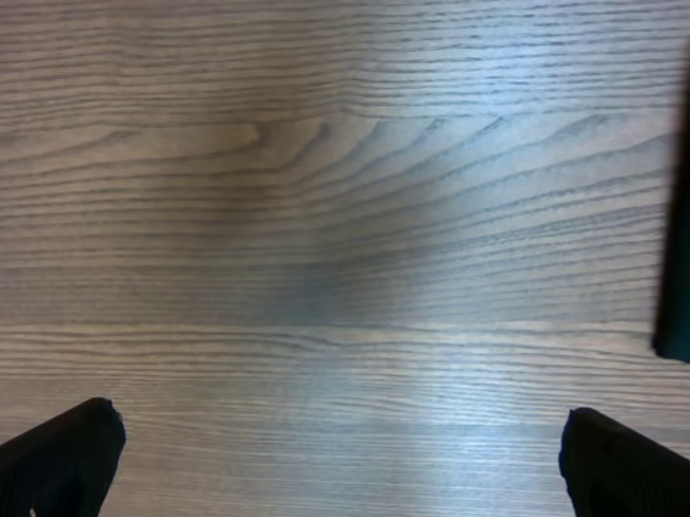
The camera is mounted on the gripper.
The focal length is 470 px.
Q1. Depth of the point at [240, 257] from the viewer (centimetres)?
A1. 28.3 cm

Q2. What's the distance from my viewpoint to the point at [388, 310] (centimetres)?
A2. 28.5 cm

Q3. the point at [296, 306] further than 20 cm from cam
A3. yes

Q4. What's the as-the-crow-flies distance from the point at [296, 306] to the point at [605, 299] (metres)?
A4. 0.184 m

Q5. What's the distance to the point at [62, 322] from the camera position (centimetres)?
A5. 30.6 cm

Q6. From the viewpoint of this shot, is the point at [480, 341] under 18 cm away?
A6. no

